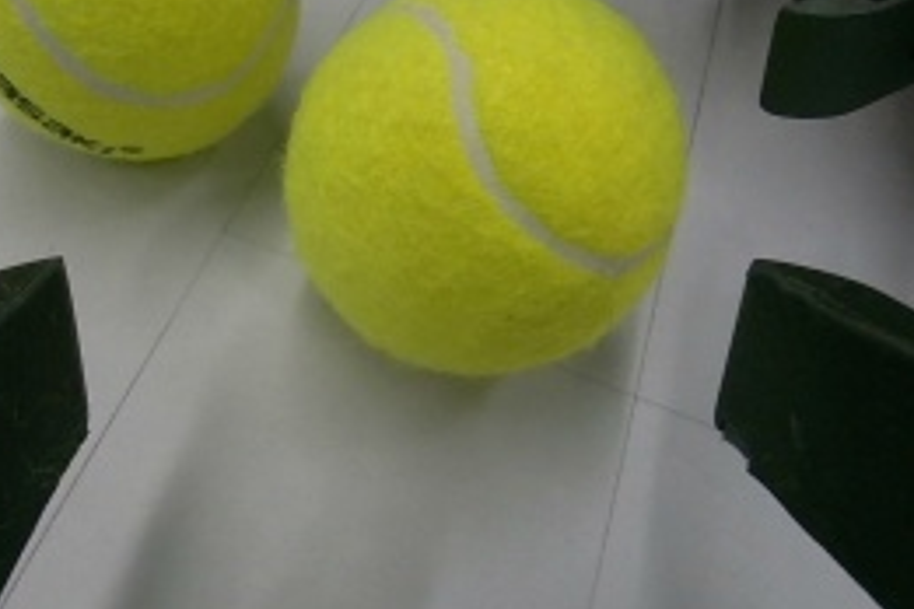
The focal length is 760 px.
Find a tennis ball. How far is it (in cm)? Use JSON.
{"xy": [485, 148], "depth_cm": 10.3}
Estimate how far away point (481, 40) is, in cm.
10.5
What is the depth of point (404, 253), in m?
0.11
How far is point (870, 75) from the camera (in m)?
0.12
